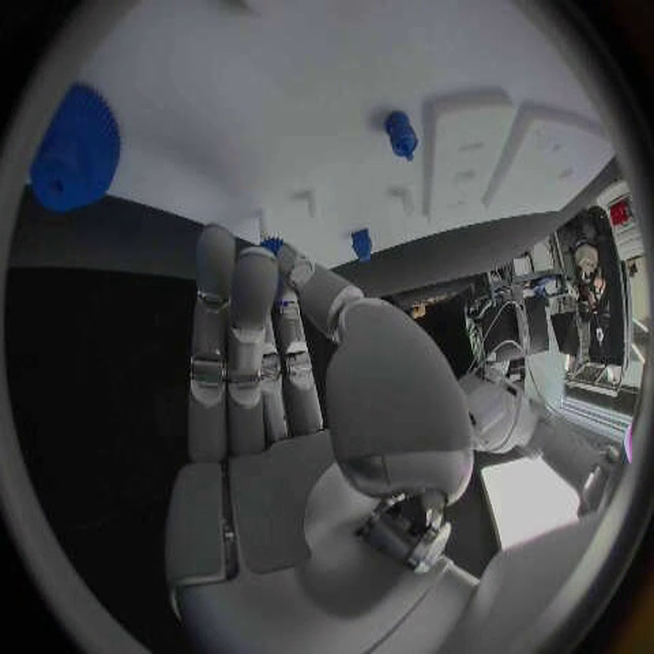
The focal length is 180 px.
Estimate how far from the lens the point at (179, 158) is. (in metres)
=> 0.064
Taking the point at (417, 135) as the closer one, how much farther is the point at (224, 202) (metres)?
=> 0.032
Depth estimate for the point at (405, 183), please. (in metres)
=> 0.115
